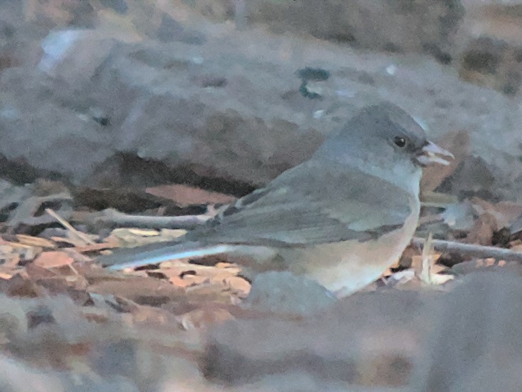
sensor-to-rock at <227, 108> distance:
19.7 in
closer: the small stick at <502, 254> or the point at <186, 92>:
The small stick at <502, 254>
distance from camera to the junco at <323, 209>:
16.0 in
